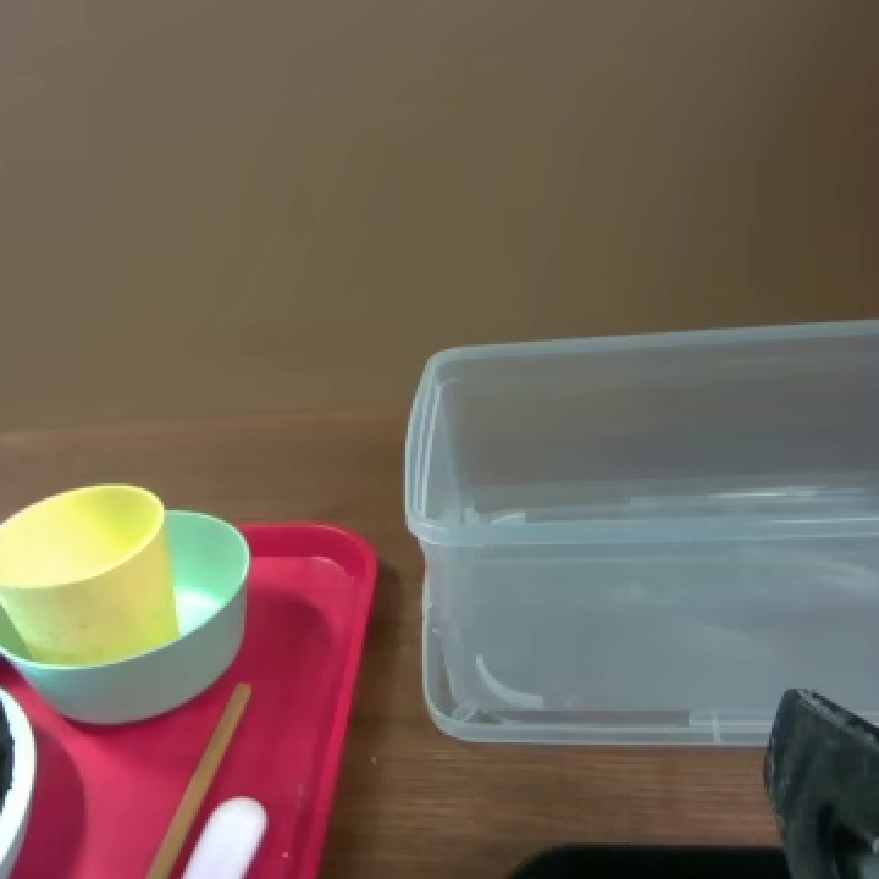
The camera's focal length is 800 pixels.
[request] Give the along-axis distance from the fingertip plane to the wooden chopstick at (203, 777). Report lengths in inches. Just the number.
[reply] 6.1
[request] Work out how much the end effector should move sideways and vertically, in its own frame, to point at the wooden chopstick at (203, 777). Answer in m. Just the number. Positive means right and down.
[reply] [-0.074, 0.181]
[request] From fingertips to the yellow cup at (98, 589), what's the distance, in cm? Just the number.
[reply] 24.1
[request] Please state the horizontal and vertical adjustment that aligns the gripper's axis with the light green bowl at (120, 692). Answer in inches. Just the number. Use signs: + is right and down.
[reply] [-4.4, 6.3]
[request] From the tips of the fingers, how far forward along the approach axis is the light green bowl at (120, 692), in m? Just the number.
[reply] 0.180
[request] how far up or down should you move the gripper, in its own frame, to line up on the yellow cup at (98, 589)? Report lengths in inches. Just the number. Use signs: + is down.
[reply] 4.3
